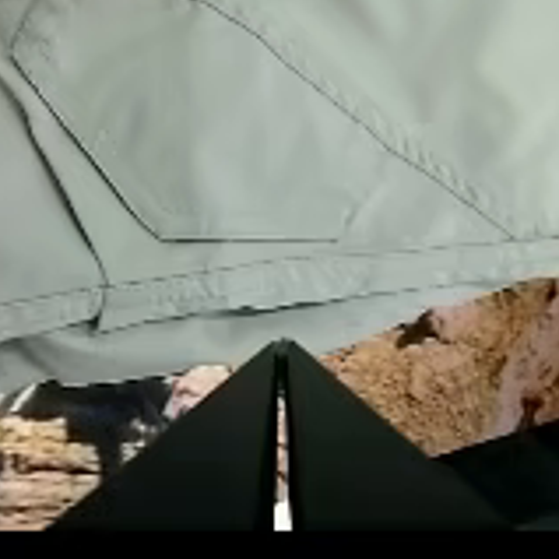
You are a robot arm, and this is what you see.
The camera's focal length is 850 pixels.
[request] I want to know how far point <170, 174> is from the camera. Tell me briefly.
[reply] Roughly 28.1 centimeters from the viewpoint.
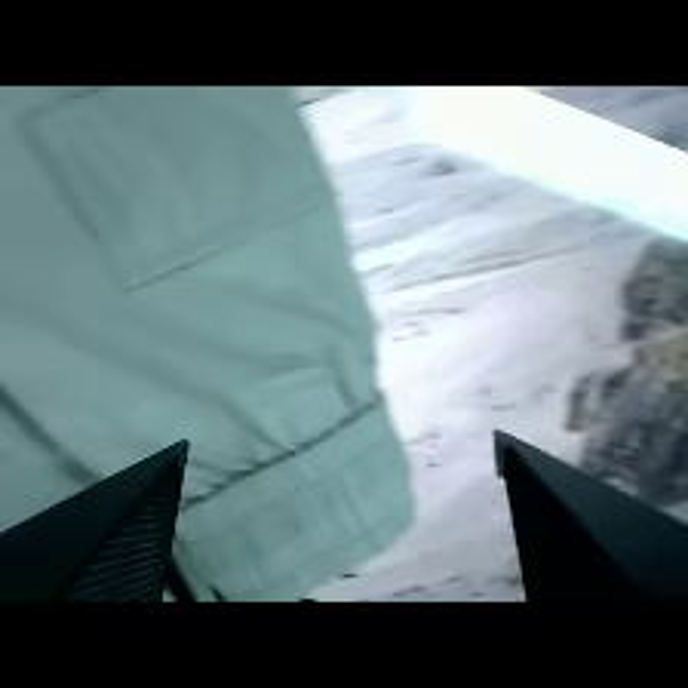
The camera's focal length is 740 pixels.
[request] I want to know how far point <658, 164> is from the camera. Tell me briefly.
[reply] Roughly 34.2 centimeters from the viewpoint.
